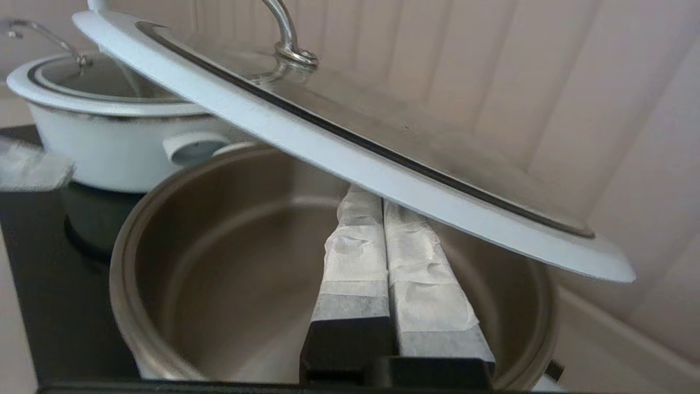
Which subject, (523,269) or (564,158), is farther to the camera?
(564,158)

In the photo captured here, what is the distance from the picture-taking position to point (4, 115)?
63.0 centimetres

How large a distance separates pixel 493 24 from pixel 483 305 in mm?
292

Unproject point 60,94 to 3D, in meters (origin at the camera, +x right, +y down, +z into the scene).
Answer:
(-0.343, -0.121, 0.407)

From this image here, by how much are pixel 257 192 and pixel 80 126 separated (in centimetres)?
23.2

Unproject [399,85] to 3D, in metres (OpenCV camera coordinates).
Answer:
(0.065, -0.155, 0.487)

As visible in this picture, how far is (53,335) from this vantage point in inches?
11.36

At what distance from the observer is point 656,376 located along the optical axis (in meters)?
0.32

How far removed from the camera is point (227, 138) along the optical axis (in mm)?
456

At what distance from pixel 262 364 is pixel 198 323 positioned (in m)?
0.06

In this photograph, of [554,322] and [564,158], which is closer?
[554,322]

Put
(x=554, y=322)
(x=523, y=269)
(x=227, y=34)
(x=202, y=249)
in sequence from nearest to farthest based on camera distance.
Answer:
1. (x=554, y=322)
2. (x=523, y=269)
3. (x=202, y=249)
4. (x=227, y=34)

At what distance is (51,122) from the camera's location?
422 millimetres

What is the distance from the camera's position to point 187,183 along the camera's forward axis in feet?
1.03

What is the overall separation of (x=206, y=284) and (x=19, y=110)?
646 mm

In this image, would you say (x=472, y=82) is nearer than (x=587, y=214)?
No

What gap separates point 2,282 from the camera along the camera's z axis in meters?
0.33

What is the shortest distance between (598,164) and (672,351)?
0.19 metres

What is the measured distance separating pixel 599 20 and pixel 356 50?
313 millimetres

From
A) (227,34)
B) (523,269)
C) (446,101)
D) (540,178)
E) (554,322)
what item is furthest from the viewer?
(227,34)

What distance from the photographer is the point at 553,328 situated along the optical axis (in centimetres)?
22.0

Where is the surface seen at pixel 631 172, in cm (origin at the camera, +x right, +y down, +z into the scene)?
(25.6, -2.3, 31.9)

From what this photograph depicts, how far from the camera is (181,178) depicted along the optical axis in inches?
12.35
